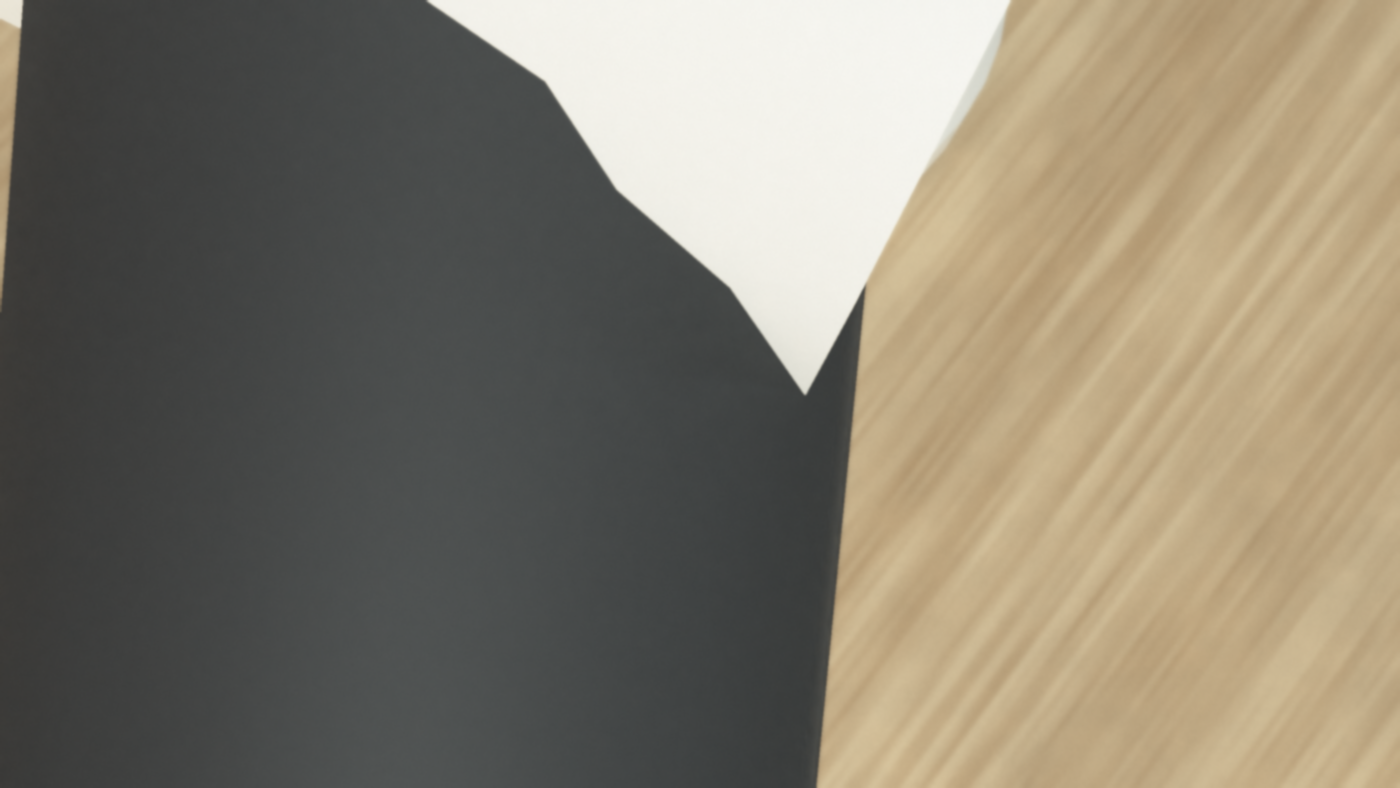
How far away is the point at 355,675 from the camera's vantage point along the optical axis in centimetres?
16.5

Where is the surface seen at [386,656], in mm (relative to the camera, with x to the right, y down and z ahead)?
(-24, 20, 165)

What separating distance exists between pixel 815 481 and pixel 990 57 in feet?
1.280

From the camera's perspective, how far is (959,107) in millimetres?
555

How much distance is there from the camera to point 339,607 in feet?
0.540

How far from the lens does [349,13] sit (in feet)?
0.530

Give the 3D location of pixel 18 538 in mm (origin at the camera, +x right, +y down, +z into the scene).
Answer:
(-56, 12, 179)

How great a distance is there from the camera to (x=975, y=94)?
1.830ft

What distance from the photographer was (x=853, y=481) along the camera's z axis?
571 mm

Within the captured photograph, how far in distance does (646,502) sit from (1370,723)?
443 mm

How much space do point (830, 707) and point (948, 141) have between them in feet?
0.495

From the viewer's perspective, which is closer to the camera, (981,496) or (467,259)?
(467,259)

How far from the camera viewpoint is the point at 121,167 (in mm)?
168

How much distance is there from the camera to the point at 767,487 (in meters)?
0.180

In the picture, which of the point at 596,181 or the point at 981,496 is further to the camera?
the point at 981,496

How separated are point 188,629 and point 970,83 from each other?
0.415 m

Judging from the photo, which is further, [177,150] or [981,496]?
[981,496]

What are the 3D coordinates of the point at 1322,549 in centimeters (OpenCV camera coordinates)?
(16.4, 4.1, 57.5)

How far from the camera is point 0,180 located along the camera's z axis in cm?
57.3

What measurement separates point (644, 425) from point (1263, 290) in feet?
1.461

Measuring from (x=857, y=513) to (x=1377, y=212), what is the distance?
0.165 meters
